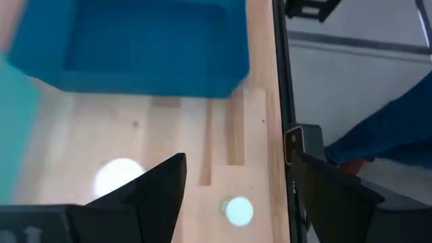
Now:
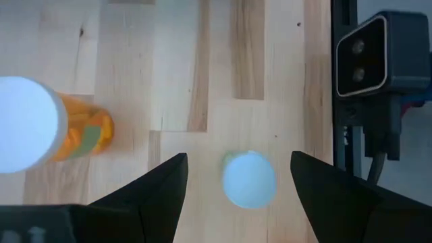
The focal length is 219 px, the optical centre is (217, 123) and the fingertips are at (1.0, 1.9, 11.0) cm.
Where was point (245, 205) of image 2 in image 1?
[239, 222]
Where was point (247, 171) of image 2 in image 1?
[238, 206]
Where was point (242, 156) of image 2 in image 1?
[233, 199]
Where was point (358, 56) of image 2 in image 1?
[293, 143]
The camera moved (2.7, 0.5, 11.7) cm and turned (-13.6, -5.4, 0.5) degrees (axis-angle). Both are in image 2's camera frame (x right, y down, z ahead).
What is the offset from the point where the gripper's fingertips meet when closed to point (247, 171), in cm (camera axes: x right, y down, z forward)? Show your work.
Same point in image 1: (238, 206)
Lens distortion: small
Corrected for the turn = (238, 206) rotated by (13.6, 5.4, -0.5) degrees = (258, 151)
Shift in y = 151 - 171 = -20 px
Pixels from centre = 151 - 123 = 28 px
Depth = (focal length · move down - pixels from centre · move ahead) / shift = (219 · 0.5 - 28 · 11.7) / (-20) = (109.5 - 327.6) / (-20) = -218.1 / (-20) = 10.9 cm
Right of the camera = (x - centre x) · depth / focal length = (247 - 217) · 10.9 / 219 = 1.5 cm
Down from the camera = (y - centre y) · depth / focal length = (171 - 123) · 10.9 / 219 = 2.4 cm
From the fingertips = (right, down, depth) - fingertips = (1.5, 2.4, 10.9) - (1.0, 1.9, 11.0) = (0.5, 0.5, -0.1) cm
Between the fingers? yes
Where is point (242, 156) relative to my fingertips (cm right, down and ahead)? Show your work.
Same point in image 1: (233, 199)
Lens distortion: small
Corrected for the turn = (233, 199) rotated by (13.6, 5.4, -0.5) degrees = (253, 144)
Shift in y = 144 - 156 = -12 px
Pixels from centre = 144 - 123 = 21 px
Depth = (focal length · move down - pixels from centre · move ahead) / shift = (219 · 0.5 - 21 · 11.7) / (-12) = (109.5 - 245.7) / (-12) = -136.2 / (-12) = 11.3 cm
Right of the camera = (x - centre x) · depth / focal length = (242 - 217) · 11.3 / 219 = 1.3 cm
Down from the camera = (y - centre y) · depth / focal length = (156 - 123) · 11.3 / 219 = 1.7 cm
From the fingertips = (right, down, depth) - fingertips = (1.3, 1.7, 11.3) - (1.0, 1.9, 11.0) = (0.3, -0.2, 0.3) cm
Between the fingers? yes
